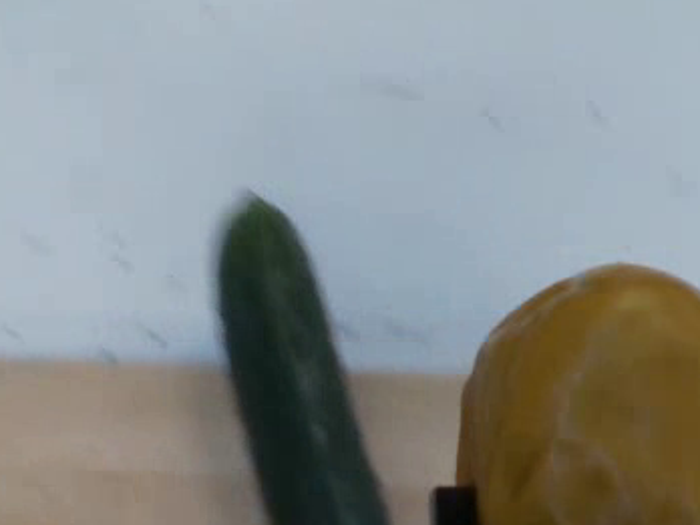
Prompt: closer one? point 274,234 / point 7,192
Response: point 274,234

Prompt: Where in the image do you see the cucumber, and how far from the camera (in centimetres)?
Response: 296,411, 41.2 cm

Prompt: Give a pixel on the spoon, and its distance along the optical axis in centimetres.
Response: not found

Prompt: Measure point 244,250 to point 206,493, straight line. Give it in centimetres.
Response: 9.1

